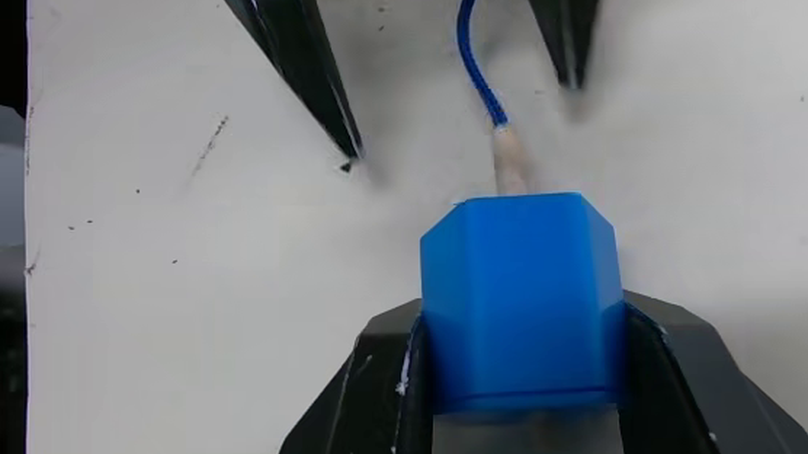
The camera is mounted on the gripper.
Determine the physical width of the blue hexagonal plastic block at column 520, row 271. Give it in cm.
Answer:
About 3.0 cm across.
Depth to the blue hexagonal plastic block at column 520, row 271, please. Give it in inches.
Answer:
About 3.1 in.
